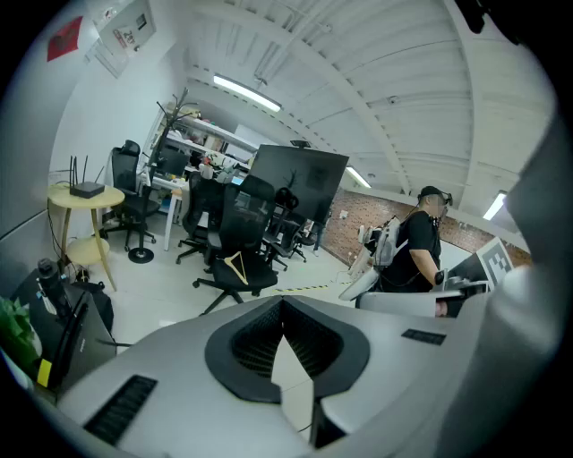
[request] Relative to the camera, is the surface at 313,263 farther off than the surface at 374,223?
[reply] no
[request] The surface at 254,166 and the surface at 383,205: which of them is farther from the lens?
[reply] the surface at 383,205
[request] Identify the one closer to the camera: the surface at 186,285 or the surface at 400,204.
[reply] the surface at 186,285
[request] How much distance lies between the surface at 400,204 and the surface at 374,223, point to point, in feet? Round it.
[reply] 3 ft
